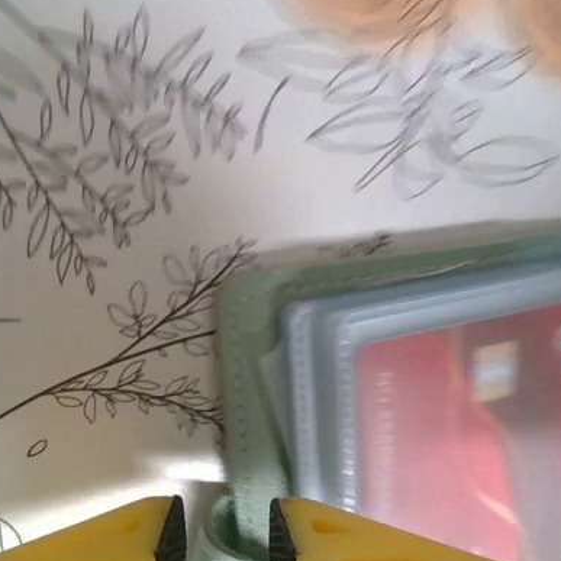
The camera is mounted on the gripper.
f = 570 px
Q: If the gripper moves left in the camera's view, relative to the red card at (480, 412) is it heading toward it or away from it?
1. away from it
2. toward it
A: 1
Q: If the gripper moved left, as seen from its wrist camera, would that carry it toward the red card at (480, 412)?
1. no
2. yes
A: 1
